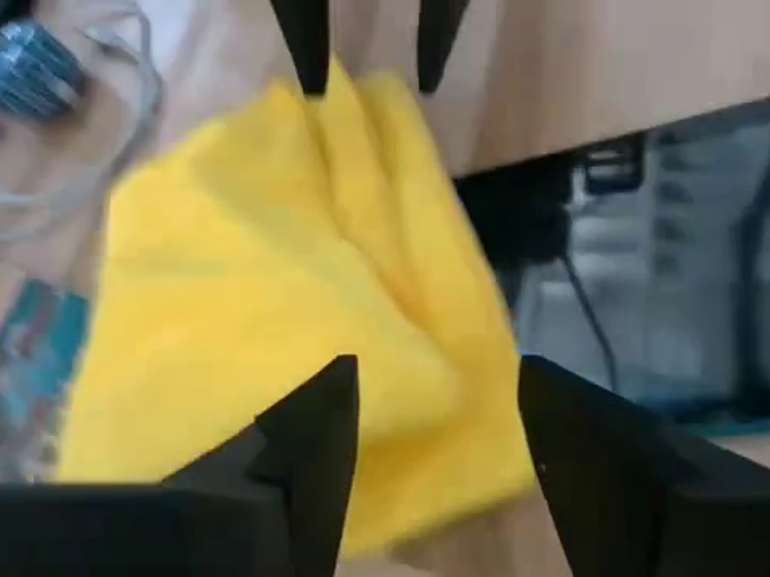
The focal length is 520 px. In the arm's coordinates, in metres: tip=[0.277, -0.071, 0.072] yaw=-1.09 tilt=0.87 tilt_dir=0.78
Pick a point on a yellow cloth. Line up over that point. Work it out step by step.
Yellow cloth: pixel (294, 257)
Going straight down, the gripper lands at: (498, 439)
Offset right in the picture ≈ -0.066 m
Offset up in the picture ≈ 0.067 m
Picture right, in the arm's axes = (cos(yaw), sin(yaw)) = (cos(-1.09), sin(-1.09)) = (0.462, -0.887)
Picture up, in the arm's axes = (-sin(yaw), cos(yaw)) = (0.887, 0.462)
Move = offset right × picture right + offset up × picture up = -0.066 × (0.462, -0.887) + 0.067 × (0.887, 0.462) = (0.029, 0.089) m
Target = tip + move = (0.277, -0.071) + (0.029, 0.089) = (0.306, 0.018) m
Distance to move = √(0.029² + 0.089²) = 0.094 m
Already lined up (within 0.02 m)? 0.094 ≥ 0.02, so no
